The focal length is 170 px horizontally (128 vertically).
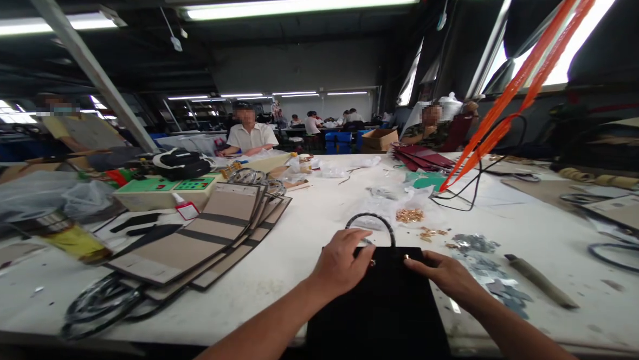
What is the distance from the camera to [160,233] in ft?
2.055

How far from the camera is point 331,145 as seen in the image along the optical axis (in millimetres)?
3759

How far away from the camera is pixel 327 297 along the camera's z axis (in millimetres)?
238

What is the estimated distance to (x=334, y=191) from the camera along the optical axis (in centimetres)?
89.9

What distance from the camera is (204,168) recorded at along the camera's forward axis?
2.814 feet

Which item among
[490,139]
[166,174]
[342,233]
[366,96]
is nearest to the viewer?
[342,233]

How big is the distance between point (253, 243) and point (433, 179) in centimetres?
85.1

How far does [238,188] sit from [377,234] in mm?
557

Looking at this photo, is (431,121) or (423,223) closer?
(423,223)

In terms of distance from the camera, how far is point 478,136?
1.605 ft

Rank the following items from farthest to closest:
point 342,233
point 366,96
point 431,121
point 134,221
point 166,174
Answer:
point 366,96 > point 431,121 > point 166,174 > point 134,221 > point 342,233

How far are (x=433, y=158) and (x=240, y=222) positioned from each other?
52.43 inches

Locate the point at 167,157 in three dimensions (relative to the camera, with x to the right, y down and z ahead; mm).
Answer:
(-628, -120, 753)

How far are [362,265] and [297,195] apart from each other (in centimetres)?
63.2

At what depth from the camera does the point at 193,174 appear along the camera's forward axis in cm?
82.7

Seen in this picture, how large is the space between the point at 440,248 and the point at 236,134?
2287 millimetres

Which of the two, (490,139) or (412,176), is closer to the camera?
(490,139)

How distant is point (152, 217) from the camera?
738 mm

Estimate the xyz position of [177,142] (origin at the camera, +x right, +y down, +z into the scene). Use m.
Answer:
(-3.693, -1.280, 4.768)

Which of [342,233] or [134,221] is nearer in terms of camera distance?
[342,233]

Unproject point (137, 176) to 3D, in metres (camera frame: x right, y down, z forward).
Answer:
(-0.854, -0.019, 0.858)

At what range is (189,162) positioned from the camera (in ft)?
2.677

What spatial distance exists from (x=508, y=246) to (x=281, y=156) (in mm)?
974
